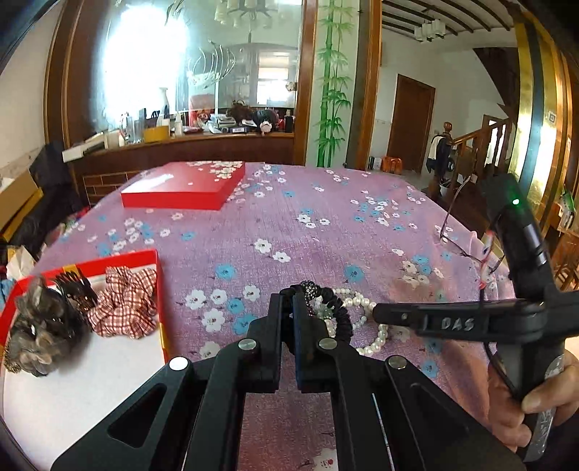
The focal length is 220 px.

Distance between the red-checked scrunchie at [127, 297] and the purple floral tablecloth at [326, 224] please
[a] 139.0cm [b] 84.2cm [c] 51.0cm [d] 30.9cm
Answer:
[d] 30.9cm
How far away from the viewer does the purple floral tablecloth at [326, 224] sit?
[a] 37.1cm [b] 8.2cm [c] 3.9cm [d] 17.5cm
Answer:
[a] 37.1cm
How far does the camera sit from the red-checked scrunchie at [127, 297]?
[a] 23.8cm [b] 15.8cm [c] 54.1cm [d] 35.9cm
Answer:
[b] 15.8cm
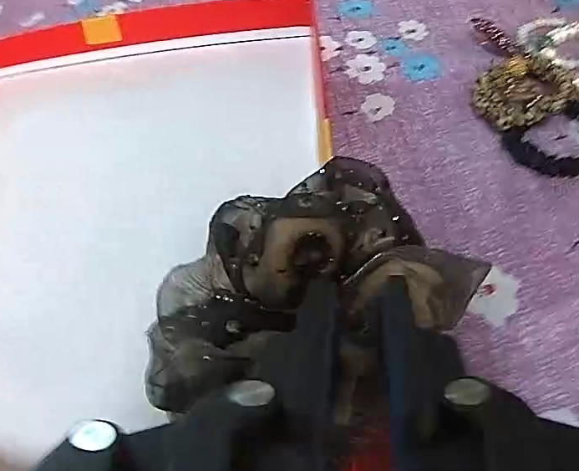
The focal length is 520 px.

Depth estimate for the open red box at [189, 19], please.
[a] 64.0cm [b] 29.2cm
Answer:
[b] 29.2cm
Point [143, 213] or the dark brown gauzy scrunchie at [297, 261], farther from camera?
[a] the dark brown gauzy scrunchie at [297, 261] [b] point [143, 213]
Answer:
[b] point [143, 213]
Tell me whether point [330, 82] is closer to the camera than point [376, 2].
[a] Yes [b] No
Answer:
[a] Yes
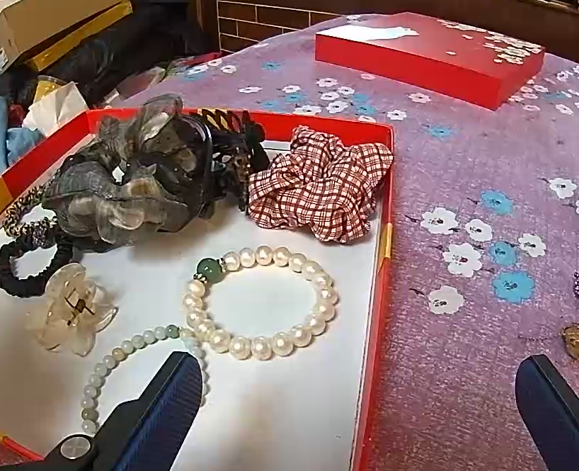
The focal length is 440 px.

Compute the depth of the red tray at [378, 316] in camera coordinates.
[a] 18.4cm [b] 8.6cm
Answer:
[a] 18.4cm
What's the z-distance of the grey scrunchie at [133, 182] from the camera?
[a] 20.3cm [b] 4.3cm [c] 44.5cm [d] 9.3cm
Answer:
[a] 20.3cm
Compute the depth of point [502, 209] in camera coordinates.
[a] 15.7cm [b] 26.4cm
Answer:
[b] 26.4cm
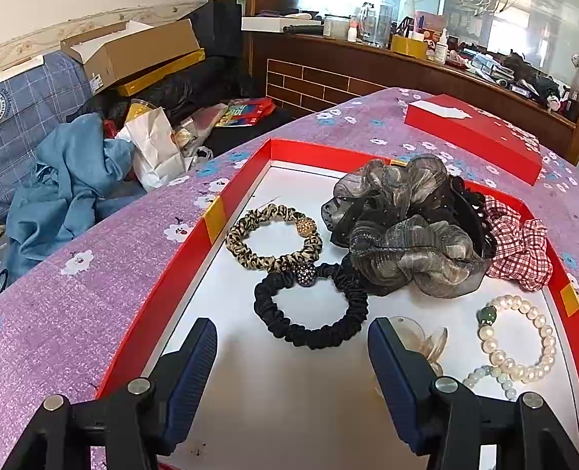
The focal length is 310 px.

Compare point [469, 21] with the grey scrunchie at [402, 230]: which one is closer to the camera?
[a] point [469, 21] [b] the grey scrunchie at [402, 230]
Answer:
[b] the grey scrunchie at [402, 230]
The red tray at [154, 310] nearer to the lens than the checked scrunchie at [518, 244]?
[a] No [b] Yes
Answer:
[b] Yes
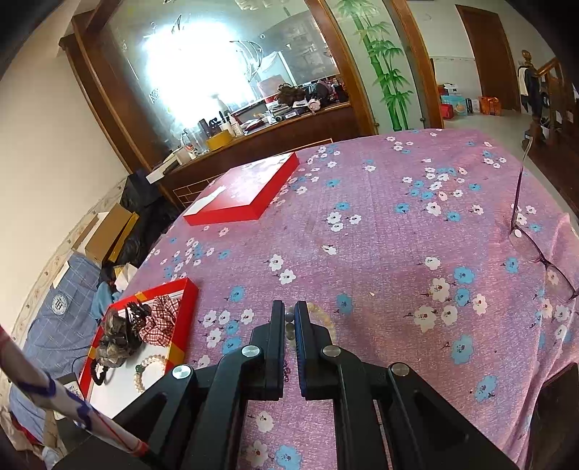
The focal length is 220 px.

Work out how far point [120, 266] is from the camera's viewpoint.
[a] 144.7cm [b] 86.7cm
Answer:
[b] 86.7cm
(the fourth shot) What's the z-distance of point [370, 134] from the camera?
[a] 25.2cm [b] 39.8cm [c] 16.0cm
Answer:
[b] 39.8cm
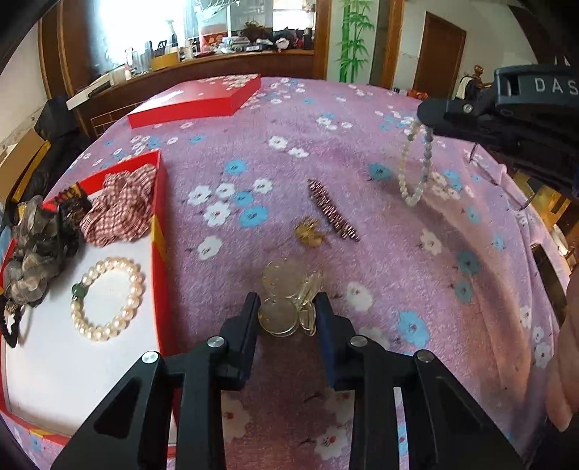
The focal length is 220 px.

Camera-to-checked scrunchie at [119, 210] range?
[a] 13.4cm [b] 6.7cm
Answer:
[a] 13.4cm
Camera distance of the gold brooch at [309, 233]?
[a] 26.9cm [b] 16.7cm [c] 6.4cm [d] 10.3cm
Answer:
[b] 16.7cm
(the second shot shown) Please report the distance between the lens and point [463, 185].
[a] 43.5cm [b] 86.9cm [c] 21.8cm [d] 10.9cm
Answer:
[c] 21.8cm
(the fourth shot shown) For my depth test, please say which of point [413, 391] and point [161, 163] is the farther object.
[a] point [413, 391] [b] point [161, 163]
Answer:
[b] point [161, 163]
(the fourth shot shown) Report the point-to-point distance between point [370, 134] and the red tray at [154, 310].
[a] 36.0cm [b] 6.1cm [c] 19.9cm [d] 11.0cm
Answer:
[a] 36.0cm
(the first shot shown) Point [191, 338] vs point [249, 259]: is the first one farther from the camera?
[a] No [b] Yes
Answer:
[a] No
